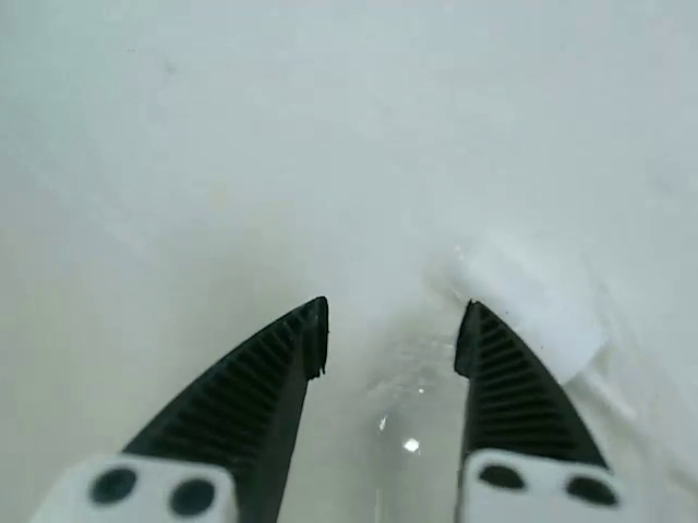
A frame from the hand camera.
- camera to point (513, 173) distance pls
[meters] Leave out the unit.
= 0.138
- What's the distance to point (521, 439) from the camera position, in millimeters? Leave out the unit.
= 86
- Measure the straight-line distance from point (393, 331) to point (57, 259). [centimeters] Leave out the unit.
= 14.3
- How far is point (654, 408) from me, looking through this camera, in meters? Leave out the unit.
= 0.131
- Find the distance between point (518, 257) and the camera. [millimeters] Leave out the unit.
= 138
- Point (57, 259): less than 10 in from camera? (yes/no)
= Yes
